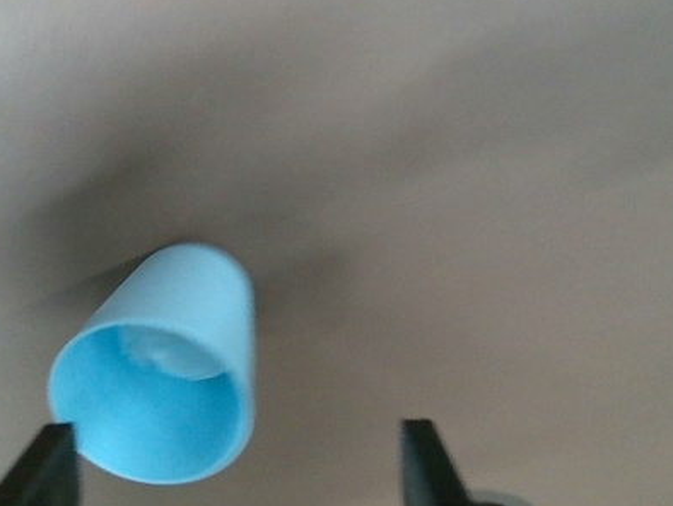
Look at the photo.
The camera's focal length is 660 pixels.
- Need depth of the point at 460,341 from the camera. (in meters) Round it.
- 0.32 meters
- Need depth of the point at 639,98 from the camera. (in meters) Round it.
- 0.27 meters
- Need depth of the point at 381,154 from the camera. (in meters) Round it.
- 0.28 meters
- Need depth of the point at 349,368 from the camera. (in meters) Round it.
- 0.33 meters
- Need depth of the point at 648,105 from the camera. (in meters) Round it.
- 0.27 meters
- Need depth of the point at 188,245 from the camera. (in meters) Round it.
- 0.30 meters
